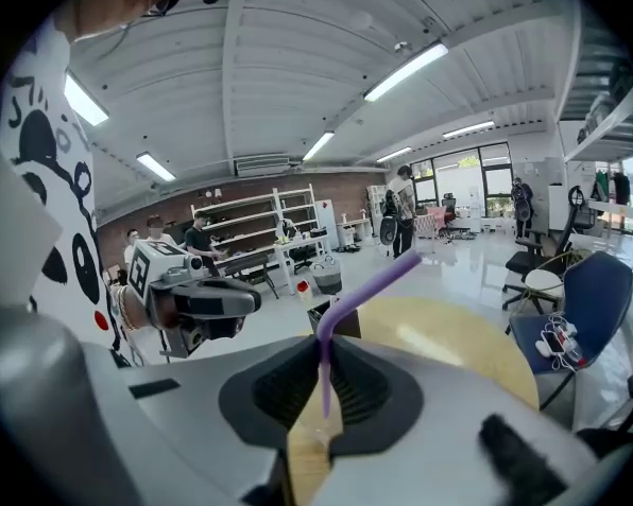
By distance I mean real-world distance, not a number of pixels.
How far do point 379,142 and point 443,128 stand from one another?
5.738 feet

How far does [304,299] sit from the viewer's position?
2.256 m

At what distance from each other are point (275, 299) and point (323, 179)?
13.216 feet

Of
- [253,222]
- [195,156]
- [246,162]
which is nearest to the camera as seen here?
[195,156]

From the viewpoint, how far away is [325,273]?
7.232 ft

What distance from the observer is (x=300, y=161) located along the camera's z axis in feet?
13.655

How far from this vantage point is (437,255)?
2777 millimetres

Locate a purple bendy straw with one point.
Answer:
(360, 293)

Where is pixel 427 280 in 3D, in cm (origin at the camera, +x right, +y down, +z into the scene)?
(161.9, 39.9, 202.4)

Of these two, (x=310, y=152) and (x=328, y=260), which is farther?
(x=310, y=152)

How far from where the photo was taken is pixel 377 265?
3011mm

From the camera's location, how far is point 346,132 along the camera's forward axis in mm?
3171

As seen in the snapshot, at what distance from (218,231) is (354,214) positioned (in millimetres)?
4291

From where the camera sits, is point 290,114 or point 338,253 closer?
point 290,114

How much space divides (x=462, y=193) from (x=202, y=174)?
7.520 meters

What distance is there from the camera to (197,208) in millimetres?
3778

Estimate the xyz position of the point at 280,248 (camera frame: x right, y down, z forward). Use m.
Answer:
(-0.538, -0.065, 2.392)

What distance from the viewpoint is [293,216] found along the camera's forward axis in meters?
4.700
